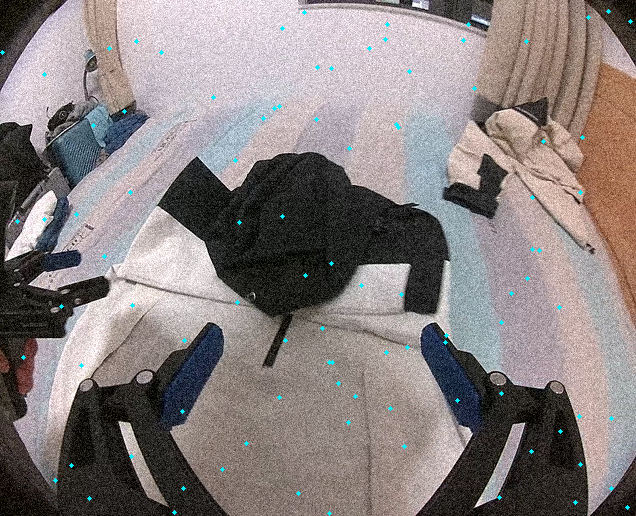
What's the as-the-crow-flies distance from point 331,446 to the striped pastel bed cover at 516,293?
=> 36.6 centimetres
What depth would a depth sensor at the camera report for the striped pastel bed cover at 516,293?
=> 31.3 centimetres
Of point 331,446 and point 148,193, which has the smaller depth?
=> Point 331,446
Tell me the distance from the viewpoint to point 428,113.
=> 70.4 centimetres
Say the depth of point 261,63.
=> 68.0 centimetres
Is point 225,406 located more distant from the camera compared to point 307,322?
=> No
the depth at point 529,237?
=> 39.6 centimetres
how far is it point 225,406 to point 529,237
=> 62.3 centimetres
